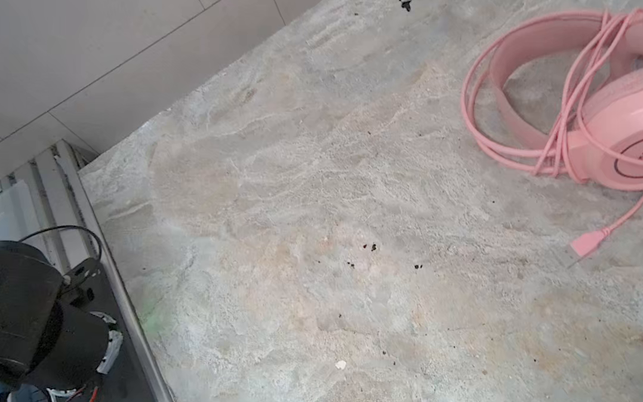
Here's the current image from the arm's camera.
**Question:** How far back from the lens is the spot at pixel column 406, row 137 (inches)? Tell me briefly.
**Answer:** The spot at pixel column 406, row 137 lies at roughly 17.0 inches from the camera.

**Question:** How far back from the lens is the spot at pixel column 334, row 143 (inches)? Tell me briefly.
**Answer:** The spot at pixel column 334, row 143 lies at roughly 18.1 inches from the camera.

**Question:** How far back from the lens is the spot at pixel column 264, row 267 (inches)? Tell me briefly.
**Answer:** The spot at pixel column 264, row 267 lies at roughly 16.1 inches from the camera.

